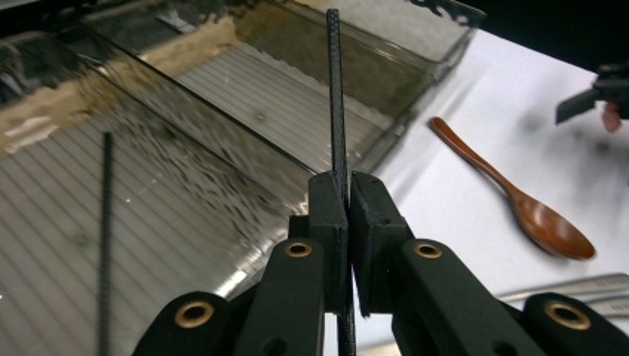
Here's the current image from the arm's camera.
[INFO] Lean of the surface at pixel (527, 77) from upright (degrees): 90
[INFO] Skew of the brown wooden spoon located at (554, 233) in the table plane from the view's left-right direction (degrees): 65
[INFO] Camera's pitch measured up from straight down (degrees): 39
